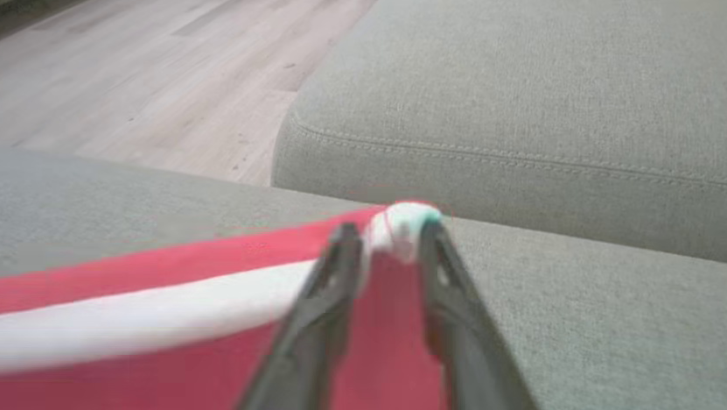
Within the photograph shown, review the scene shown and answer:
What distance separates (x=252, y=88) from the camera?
1181 millimetres

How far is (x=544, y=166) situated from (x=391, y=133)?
0.123 meters

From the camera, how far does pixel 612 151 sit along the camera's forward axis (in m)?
0.303

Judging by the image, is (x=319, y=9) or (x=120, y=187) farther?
(x=319, y=9)

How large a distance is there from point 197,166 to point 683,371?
914 mm

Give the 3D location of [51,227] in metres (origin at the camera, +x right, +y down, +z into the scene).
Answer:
(-0.175, 0.013, 0.246)

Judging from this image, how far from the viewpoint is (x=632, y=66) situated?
347 mm

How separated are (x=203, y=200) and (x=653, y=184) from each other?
0.988ft

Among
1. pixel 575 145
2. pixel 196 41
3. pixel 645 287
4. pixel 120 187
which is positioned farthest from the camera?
pixel 196 41

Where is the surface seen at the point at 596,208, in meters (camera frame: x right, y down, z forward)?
(0.169, 0.002, 0.305)

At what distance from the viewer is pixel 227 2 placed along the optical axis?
5.860 ft

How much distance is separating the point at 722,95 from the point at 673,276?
214 millimetres

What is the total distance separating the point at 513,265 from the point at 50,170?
0.313 m

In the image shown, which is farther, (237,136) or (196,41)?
(196,41)

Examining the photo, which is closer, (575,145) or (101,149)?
(575,145)

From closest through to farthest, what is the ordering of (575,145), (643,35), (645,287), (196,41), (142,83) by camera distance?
(645,287) < (575,145) < (643,35) < (142,83) < (196,41)

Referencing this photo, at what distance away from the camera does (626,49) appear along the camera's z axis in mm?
363

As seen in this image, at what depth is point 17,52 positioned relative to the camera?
1.599m

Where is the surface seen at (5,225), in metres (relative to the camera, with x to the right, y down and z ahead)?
(-0.206, 0.012, 0.251)

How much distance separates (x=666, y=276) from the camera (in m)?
0.191

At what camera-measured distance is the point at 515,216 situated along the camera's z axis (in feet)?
1.069

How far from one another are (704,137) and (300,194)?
0.287m

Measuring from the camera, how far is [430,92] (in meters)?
0.366
